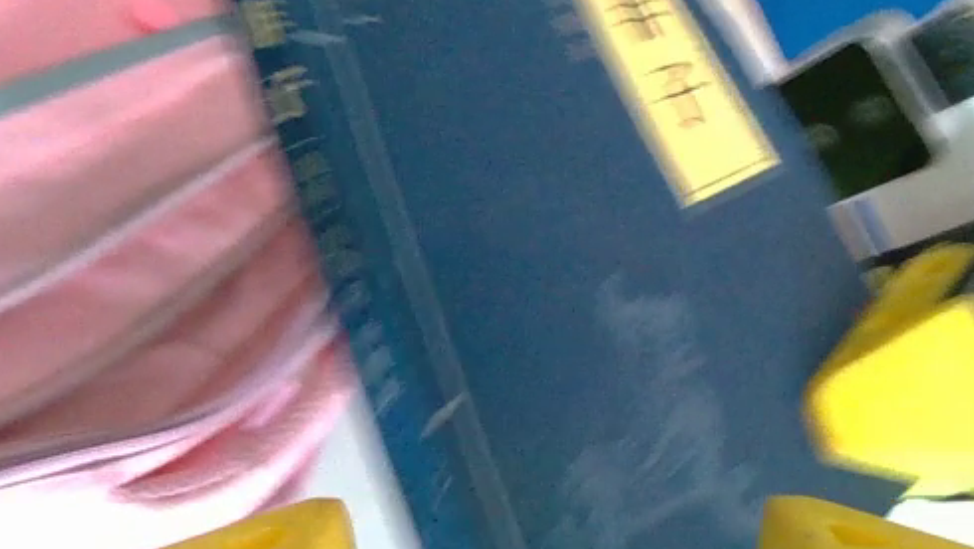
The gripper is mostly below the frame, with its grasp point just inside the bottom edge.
| the dark blue book located at (595, 283) depth estimate (cm) | 13 |
